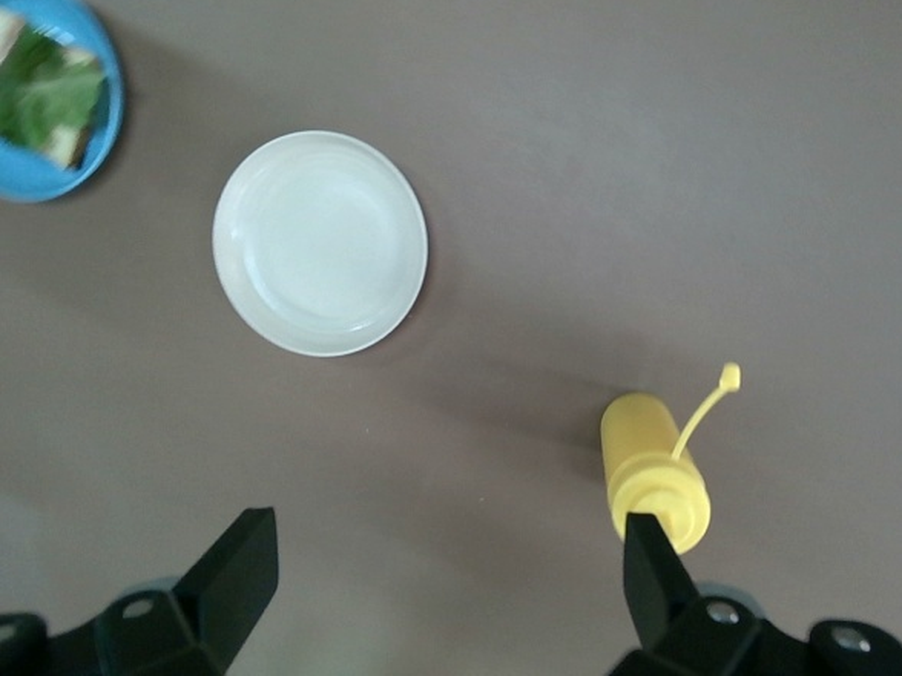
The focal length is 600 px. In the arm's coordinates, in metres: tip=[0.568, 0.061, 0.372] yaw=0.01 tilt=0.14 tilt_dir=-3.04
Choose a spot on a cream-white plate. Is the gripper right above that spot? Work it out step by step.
Cream-white plate: pixel (318, 235)
Where the gripper would land: (536, 324)
Error right in the picture ≈ -0.198 m
Error up in the picture ≈ 0.080 m
Picture right, in the arm's axes = (cos(yaw), sin(yaw)) = (cos(0.01), sin(0.01)) = (1.000, 0.010)
Picture up, in the arm's axes = (-sin(yaw), cos(yaw)) = (-0.010, 1.000)
Move = error right × picture right + error up × picture up = -0.198 × (1.000, 0.010) + 0.080 × (-0.010, 1.000) = (-0.199, 0.078) m
Target = tip + move = (0.568, 0.061) + (-0.199, 0.078) = (0.369, 0.139) m
Distance to move = √((-0.199)² + 0.078²) = 0.214 m
Lined up (within 0.02 m)? 0.214 ≥ 0.02, so no
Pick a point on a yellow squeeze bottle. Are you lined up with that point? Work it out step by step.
Yellow squeeze bottle: pixel (649, 468)
Where the gripper would land: (536, 324)
Error right in the picture ≈ 0.081 m
Error up in the picture ≈ -0.069 m
Picture right, in the arm's axes = (cos(yaw), sin(yaw)) = (cos(0.01), sin(0.01)) = (1.000, 0.010)
Picture up, in the arm's axes = (-sin(yaw), cos(yaw)) = (-0.010, 1.000)
Move = error right × picture right + error up × picture up = 0.081 × (1.000, 0.010) + (-0.069) × (-0.010, 1.000) = (0.082, -0.068) m
Target = tip + move = (0.568, 0.061) + (0.082, -0.068) = (0.650, -0.007) m
Distance to move = √(0.082² + (-0.068)²) = 0.107 m
Lined up (within 0.02 m)? 0.107 ≥ 0.02, so no
